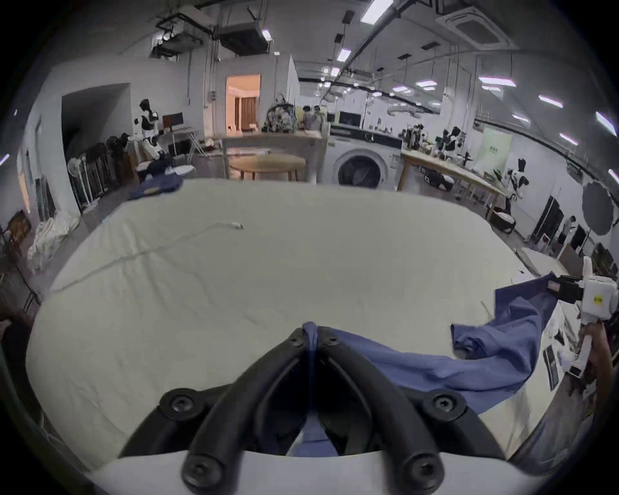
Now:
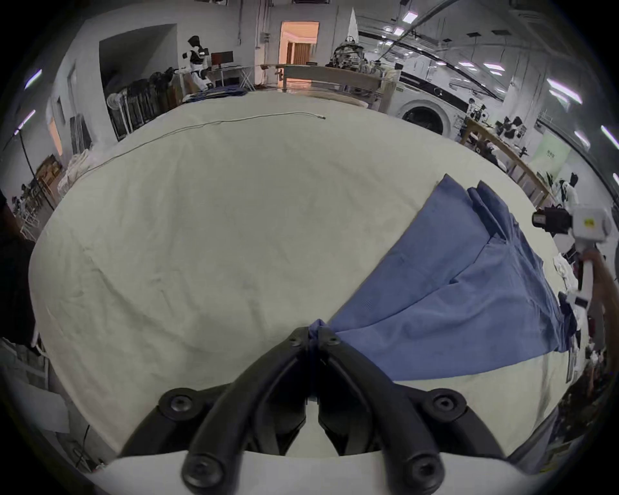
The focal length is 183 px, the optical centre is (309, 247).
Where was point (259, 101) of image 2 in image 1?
[188, 202]
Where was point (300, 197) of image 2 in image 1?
[211, 360]
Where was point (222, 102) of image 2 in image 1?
[157, 205]
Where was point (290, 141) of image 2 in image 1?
[204, 282]
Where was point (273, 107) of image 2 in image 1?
[198, 215]
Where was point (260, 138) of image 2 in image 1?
[180, 280]
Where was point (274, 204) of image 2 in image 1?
[194, 369]
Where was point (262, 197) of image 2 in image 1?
[185, 362]
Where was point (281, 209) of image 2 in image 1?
[200, 374]
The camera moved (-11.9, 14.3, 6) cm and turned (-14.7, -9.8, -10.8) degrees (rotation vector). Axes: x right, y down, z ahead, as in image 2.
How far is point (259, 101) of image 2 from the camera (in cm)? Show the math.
Same point in image 1: (188, 202)
Lens distortion: too large to triangulate
Depth: about 49.6 cm
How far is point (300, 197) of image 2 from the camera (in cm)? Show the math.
Same point in image 1: (211, 360)
Lens distortion: too large to triangulate
Depth: about 21.7 cm
